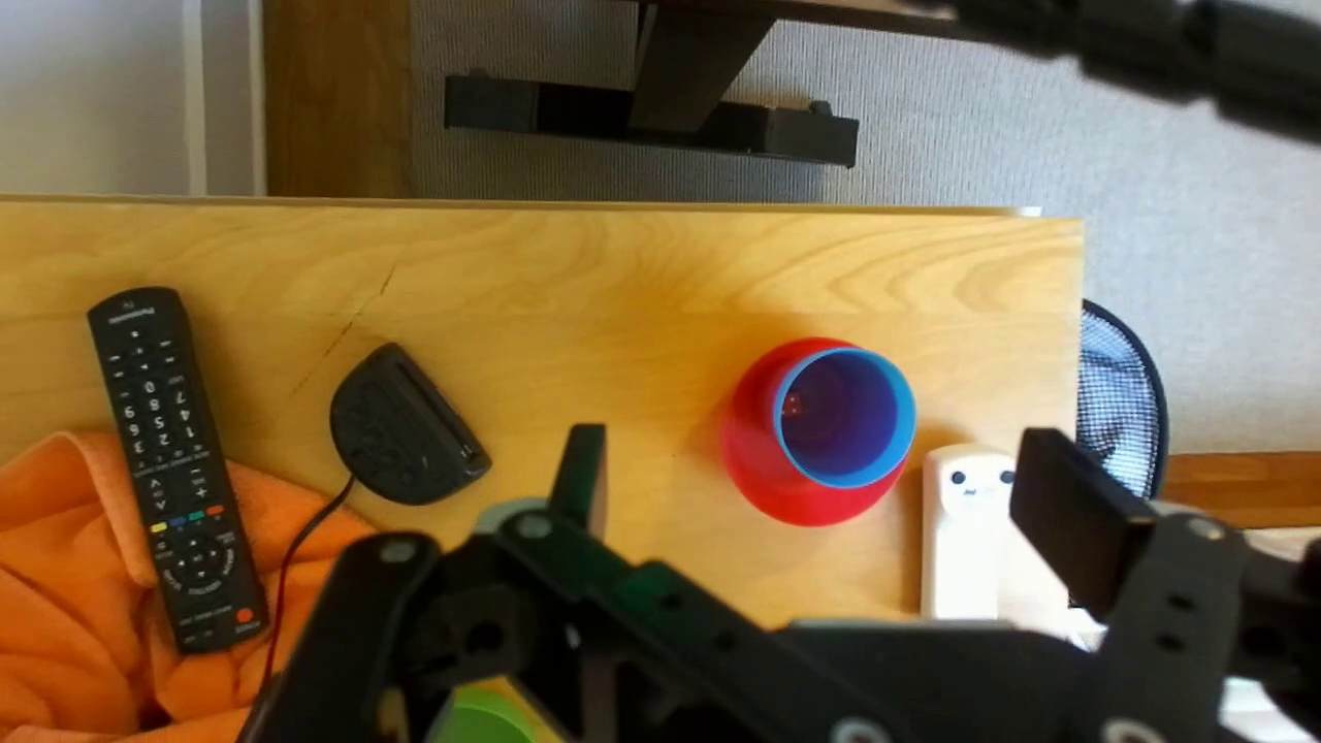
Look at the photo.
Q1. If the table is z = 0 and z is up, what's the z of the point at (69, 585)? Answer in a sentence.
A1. It's 2.2 inches up.

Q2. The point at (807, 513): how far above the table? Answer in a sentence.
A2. Its height is 2.1 inches.

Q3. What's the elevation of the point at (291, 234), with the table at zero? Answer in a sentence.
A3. It's 0.0 inches up.

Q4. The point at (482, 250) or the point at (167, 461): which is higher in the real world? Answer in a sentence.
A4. The point at (167, 461) is higher.

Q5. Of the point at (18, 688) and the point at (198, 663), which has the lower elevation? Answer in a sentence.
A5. The point at (198, 663) is lower.

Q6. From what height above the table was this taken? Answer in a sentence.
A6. The camera is at 19.5 inches.

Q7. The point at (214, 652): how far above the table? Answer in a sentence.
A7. It's 2.2 inches up.

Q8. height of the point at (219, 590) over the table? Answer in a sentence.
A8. Its height is 2.1 inches.

